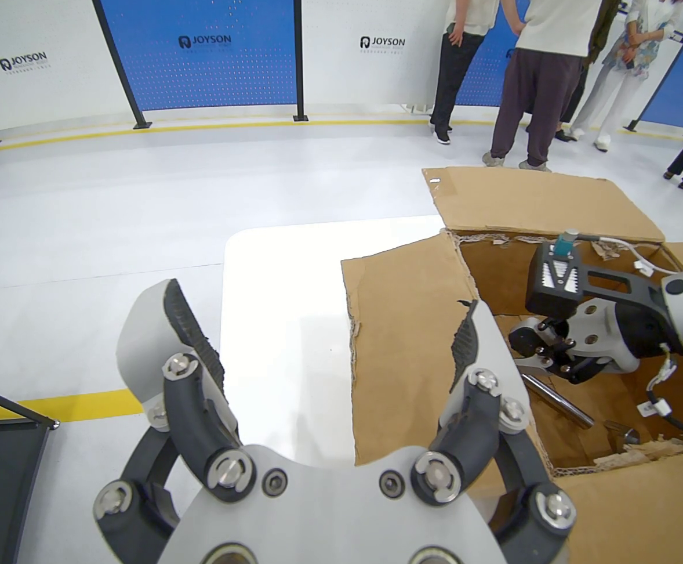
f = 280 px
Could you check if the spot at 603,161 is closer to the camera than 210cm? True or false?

False

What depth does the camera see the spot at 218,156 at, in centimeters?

211.2cm

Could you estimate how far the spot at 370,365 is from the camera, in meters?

0.234m

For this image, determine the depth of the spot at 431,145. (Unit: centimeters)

253.2cm

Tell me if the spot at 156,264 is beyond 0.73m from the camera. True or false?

True

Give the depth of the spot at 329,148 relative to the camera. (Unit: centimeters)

232.6cm

